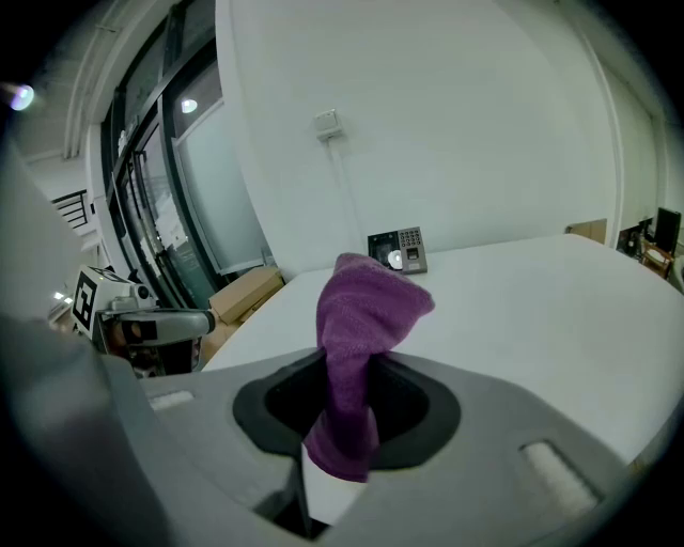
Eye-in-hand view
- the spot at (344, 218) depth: 58.2 centimeters
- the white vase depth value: not in frame
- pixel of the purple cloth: (357, 341)
